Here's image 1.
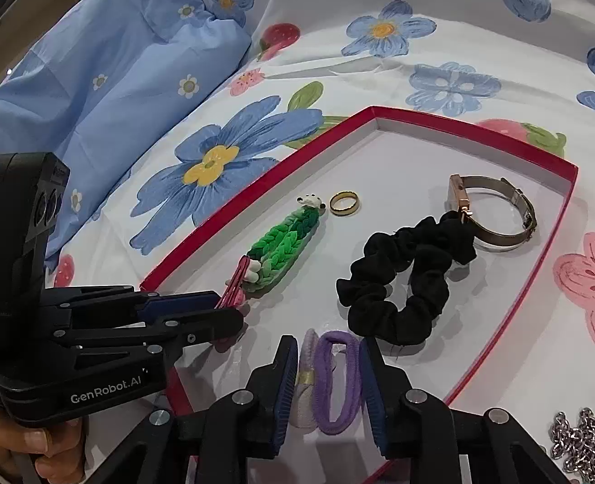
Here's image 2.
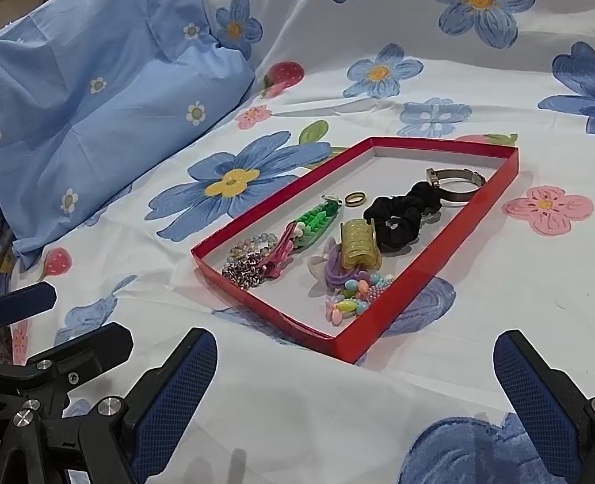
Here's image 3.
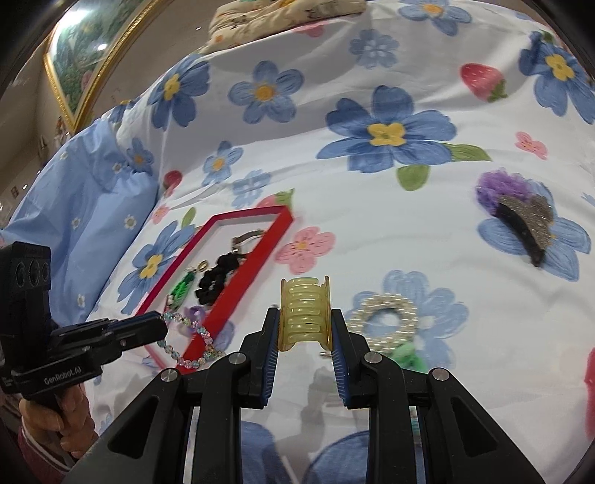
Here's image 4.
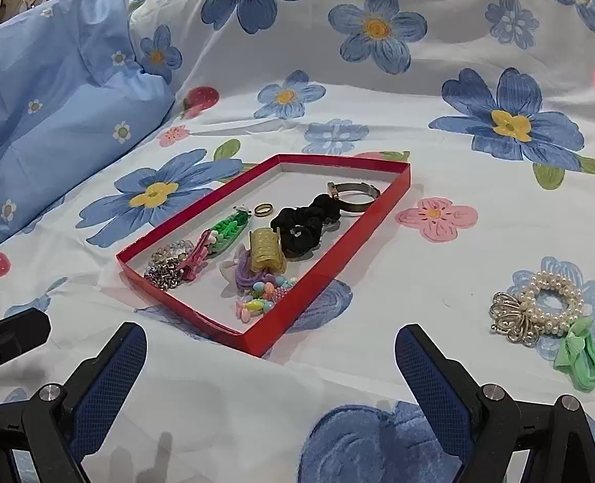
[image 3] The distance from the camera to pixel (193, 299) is 0.328 m.
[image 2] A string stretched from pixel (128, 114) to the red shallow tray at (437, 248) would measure 0.654 m.
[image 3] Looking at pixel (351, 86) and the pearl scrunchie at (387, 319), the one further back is pixel (351, 86).
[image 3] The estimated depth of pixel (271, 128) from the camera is 0.484 m.
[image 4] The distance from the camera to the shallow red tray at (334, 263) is 0.250 m.
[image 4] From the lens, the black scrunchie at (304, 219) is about 0.311 m away.
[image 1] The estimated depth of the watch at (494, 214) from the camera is 0.150 m.
